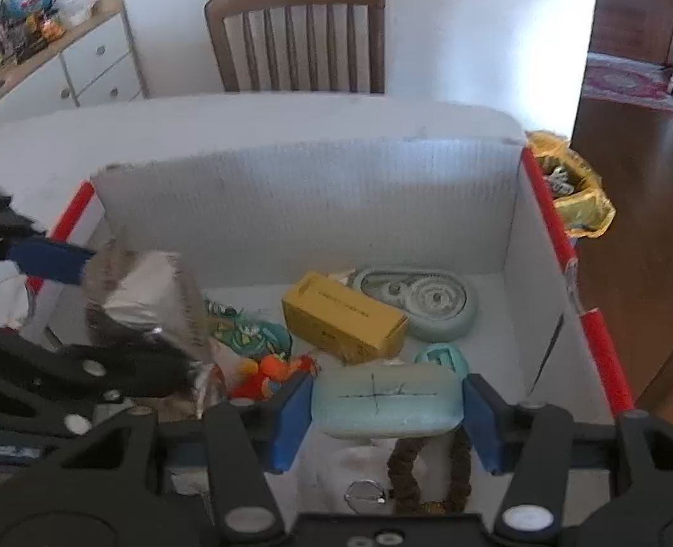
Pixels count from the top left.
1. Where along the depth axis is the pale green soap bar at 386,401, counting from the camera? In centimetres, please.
13
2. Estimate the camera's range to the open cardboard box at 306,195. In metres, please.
0.29
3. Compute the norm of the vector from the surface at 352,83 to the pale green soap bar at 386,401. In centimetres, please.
115
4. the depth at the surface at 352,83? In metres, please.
1.15
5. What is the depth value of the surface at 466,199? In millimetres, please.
279
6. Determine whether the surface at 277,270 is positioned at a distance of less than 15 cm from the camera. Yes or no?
no
